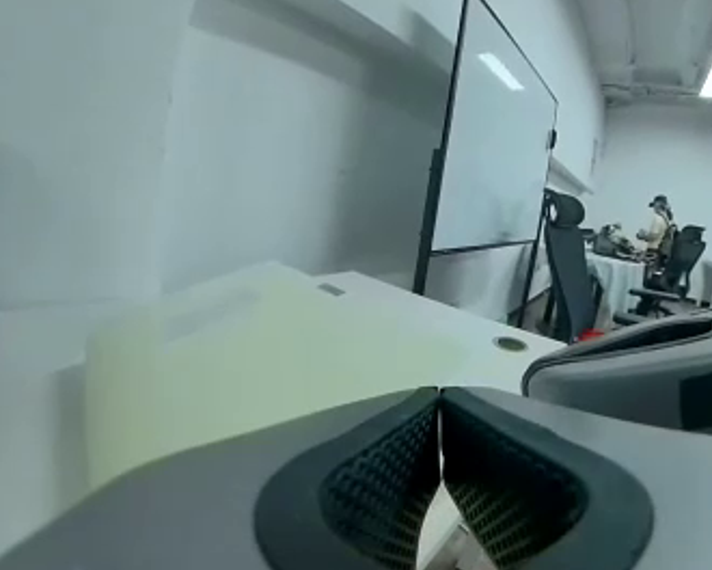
1. Any idea how far the whiteboard stand at (486, 145) is from pixel (667, 277)?
A: 303.8 cm
B: 142.8 cm
C: 1374.5 cm
D: 646.2 cm
A
2. Any idea how far pixel (201, 1) is from pixel (678, 378)?
A: 180.0 cm
B: 94.7 cm
B
3. Any idea how far pixel (592, 253) is from pixel (529, 324)?
A: 82.6 cm
B: 42.5 cm
A
